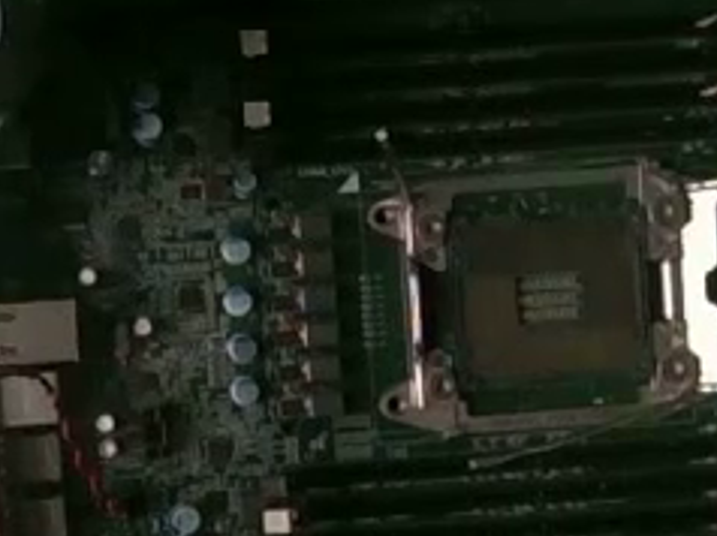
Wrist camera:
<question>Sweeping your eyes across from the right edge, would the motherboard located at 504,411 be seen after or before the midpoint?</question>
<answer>before</answer>
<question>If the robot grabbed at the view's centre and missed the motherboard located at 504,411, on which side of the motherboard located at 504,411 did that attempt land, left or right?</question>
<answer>left</answer>
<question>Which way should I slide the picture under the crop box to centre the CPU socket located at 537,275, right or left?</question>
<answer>left</answer>
